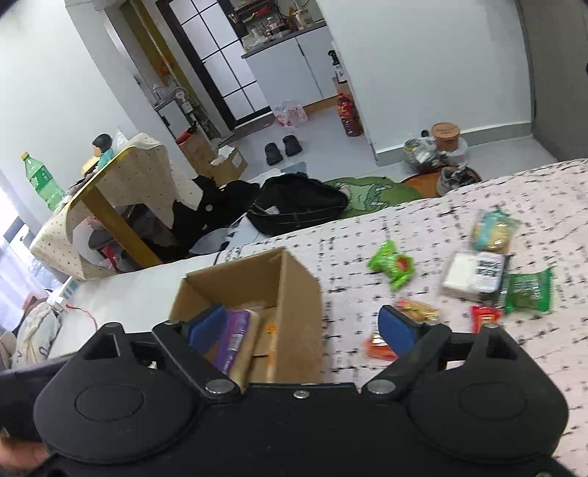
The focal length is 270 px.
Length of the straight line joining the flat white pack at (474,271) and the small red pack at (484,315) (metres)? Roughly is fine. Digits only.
0.05
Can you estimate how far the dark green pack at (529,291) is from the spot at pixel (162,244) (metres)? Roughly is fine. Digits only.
1.55
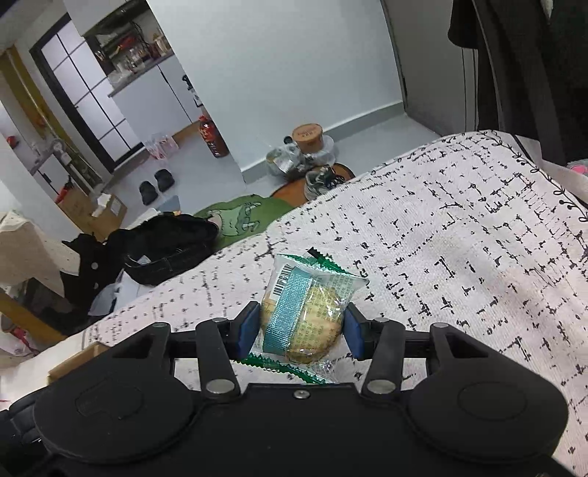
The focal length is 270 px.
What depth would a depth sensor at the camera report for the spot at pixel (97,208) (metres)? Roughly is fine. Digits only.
1.51
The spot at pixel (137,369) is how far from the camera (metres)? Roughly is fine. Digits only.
0.06
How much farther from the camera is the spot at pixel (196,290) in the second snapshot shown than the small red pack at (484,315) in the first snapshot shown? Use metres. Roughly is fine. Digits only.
0.12
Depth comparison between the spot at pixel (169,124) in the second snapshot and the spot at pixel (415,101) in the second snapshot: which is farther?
spot at pixel (169,124) in the second snapshot
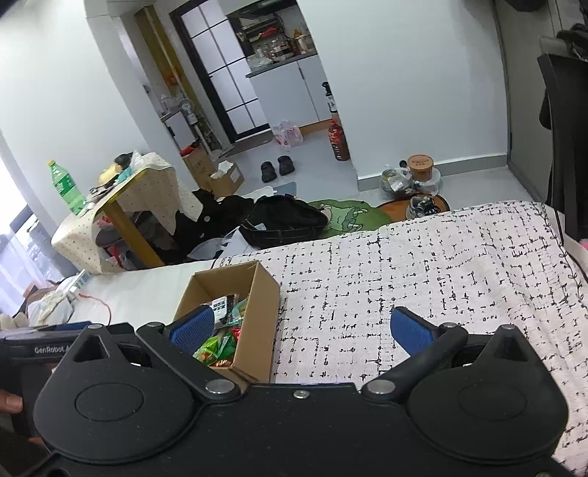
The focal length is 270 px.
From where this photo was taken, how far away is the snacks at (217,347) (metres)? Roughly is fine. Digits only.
0.41
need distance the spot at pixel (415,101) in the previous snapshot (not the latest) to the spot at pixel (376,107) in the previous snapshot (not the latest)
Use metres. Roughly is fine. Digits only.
0.21
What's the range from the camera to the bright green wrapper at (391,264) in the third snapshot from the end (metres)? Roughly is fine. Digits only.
0.31
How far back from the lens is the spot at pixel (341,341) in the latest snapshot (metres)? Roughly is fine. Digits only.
0.40
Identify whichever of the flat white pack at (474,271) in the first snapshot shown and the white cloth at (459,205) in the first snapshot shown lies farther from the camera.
white cloth
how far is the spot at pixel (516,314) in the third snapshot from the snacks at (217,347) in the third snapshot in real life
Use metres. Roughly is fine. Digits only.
0.46
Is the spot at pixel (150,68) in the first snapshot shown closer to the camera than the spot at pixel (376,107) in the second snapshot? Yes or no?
No.
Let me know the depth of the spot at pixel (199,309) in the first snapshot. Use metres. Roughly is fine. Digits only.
0.34
